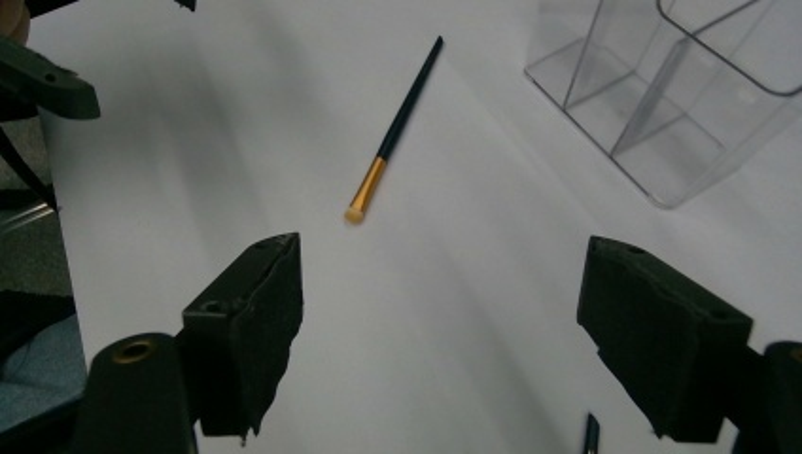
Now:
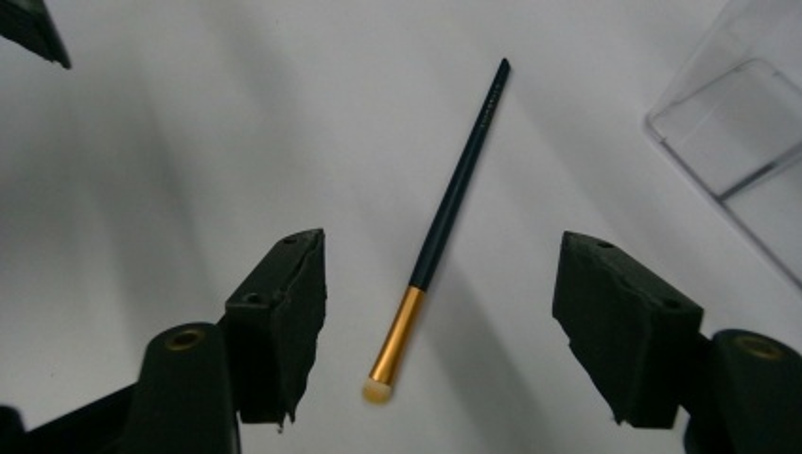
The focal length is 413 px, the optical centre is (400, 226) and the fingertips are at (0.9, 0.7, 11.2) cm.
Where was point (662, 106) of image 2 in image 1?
[534, 61]
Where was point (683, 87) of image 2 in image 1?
[546, 50]
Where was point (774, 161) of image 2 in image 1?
[596, 88]
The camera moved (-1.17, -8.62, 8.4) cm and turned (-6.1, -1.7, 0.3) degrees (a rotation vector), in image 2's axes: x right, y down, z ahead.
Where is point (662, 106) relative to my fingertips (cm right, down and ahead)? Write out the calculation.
In image 1: (534, 61)
Lens distortion: small
Without the rotation = (534, 61) rotated by (6.1, 1.7, -0.3) degrees = (554, 5)
Shift in x = 554 − 662 = -108 px
Pixels from centre = 554 − 400 = 154 px
Depth = (focal length × move right − pixels from centre × move ahead) / shift = (413 × (-1.17) − 154 × 8.4) / (-108) = (-483.21 − 1293.6) / (-108) = -1776.81 / (-108) = 16.5 cm
Right of the camera = (x − centre x) × depth / focal length = (662 − 400) × 16.5 / 413 = 10.5 cm
Down from the camera = (y − centre y) × depth / focal length = (106 − 226) × 16.5 / 413 = -4.8 cm
From the fingertips = (right, down, depth) − fingertips = (10.5, -4.8, 16.5) − (0.9, 0.7, 11.2) = (9.6, -5.5, 5.3) cm
Between the fingers? no
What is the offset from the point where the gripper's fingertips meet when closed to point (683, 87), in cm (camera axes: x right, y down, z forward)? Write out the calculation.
In image 1: (546, 50)
Lens distortion: small
Without the rotation = (546, 50) rotated by (6.1, 1.7, -0.3) degrees = (567, -8)
Shift in x = 567 − 683 = -116 px
Pixels from centre = 567 − 400 = 167 px
Depth = (focal length × move right − pixels from centre × move ahead) / shift = (413 × (-1.17) − 167 × 8.4) / (-116) = (-483.21 − 1402.8) / (-116) = -1886.01 / (-116) = 16.3 cm
Right of the camera = (x − centre x) × depth / focal length = (683 − 400) × 16.3 / 413 = 11.2 cm
Down from the camera = (y − centre y) × depth / focal length = (87 − 226) × 16.3 / 413 = -5.5 cm
From the fingertips = (right, down, depth) − fingertips = (11.2, -5.5, 16.3) − (0.9, 0.7, 11.2) = (10.3, -6.2, 5.1) cm
Between the fingers? no
